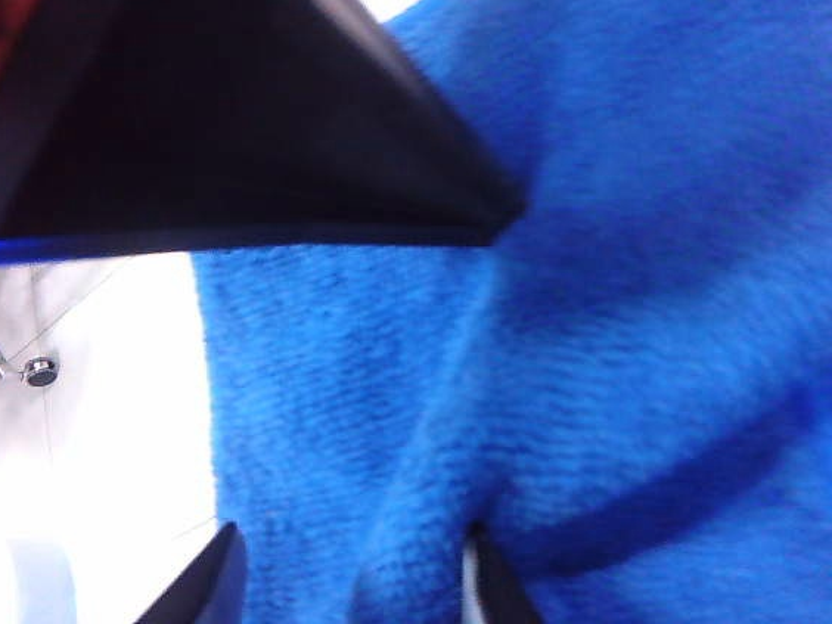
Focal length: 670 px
1. Using the camera on the wrist, should the hand be nudged up or down to point right at the bright blue rag @ (632, 387)?
up
2. Which way should I jog the tool to line it up with the bright blue rag @ (632, 387), left or right?
right
